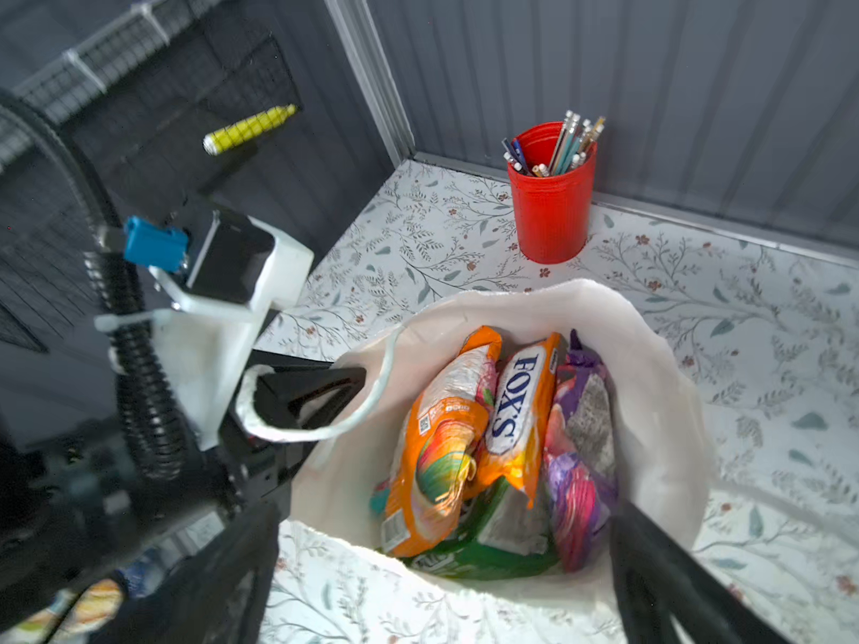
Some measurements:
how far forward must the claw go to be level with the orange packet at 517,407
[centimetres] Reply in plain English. The orange packet at 517,407 lies ahead of the gripper tips, along the gripper axis, by 13.4 centimetres.
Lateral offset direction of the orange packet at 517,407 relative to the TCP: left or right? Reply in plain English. To center on the orange packet at 517,407, the arm must translate right.
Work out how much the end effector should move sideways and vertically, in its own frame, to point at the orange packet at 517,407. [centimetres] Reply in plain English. The alignment correction needed for the orange packet at 517,407 in the gripper's frame is 5.4 centimetres to the right and 7.9 centimetres down.
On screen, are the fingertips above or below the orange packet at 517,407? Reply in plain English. In the picture, the fingertips are below the orange packet at 517,407.
